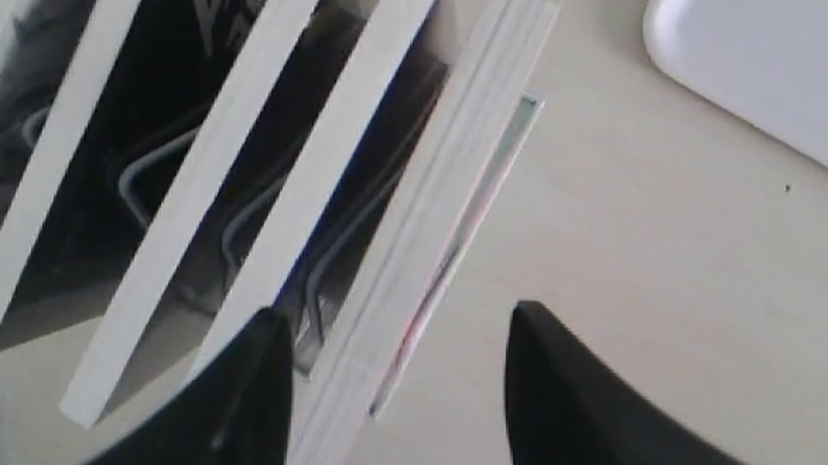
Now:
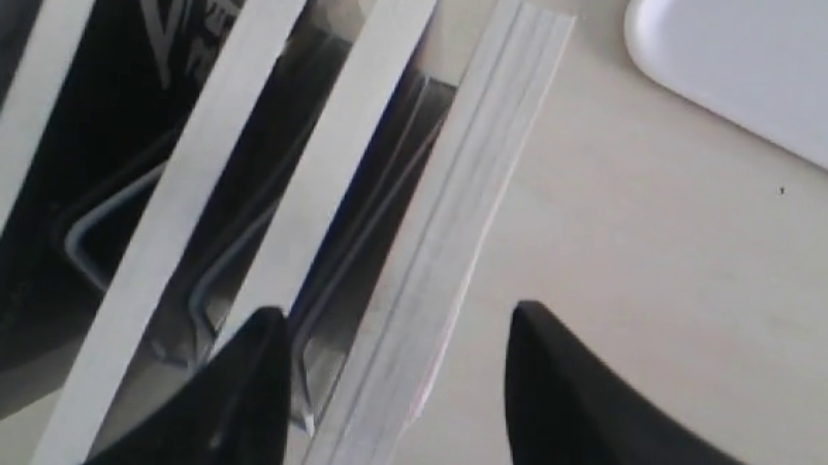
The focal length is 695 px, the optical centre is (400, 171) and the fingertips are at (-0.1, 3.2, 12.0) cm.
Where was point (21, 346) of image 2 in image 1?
[76, 272]
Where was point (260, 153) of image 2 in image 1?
[289, 115]
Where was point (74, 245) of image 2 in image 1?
[126, 184]
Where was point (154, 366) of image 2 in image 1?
[179, 313]
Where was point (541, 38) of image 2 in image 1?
[530, 24]
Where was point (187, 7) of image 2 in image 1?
out of view
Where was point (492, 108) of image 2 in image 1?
[482, 83]
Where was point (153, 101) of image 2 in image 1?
[197, 65]
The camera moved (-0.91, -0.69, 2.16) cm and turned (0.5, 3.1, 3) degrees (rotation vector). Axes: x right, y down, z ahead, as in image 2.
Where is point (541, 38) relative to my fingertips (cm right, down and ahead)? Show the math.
Same point in image 1: (530, 24)
Lens distortion: small
With the camera's turn undone = (530, 24) rotated by (-0.5, -3.1, -3) degrees = (484, 26)
Shift in x = 484 - 541 = -57 px
Pixels from centre = 484 - 400 = 84 px
Depth = (focal length · move right - pixels from centre · move ahead) / shift = (695 · (-0.91) - 84 · 2.16) / (-57) = (-632.45 - 181.44) / (-57) = -813.89 / (-57) = 14.3 cm
Right of the camera = (x - centre x) · depth / focal length = (541 - 400) · 14.3 / 695 = 2.9 cm
Down from the camera = (y - centre y) · depth / focal length = (38 - 171) · 14.3 / 695 = -2.7 cm
Offset = (right, down, depth) - fingertips = (2.9, -2.7, 14.3) - (-0.1, 3.2, 12.0) = (3.0, -5.9, 2.3) cm
Would the fingertips close on that exact spot? no
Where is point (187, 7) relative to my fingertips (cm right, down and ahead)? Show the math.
Same point in image 1: out of view, so can't triangulate
Depth ≈ 19.3 cm
Right of the camera = (x - centre x) · depth / focal length = (187 - 400) · 19.3 / 695 = -5.9 cm
Down from the camera = (y - centre y) · depth / focal length = (7 - 171) · 19.3 / 695 = -4.6 cm
Offset = (right, down, depth) - fingertips = (-5.9, -4.6, 19.3) - (-0.1, 3.2, 12.0) = (-5.8, -7.8, 7.3) cm
Would the fingertips close on that exact spot? no
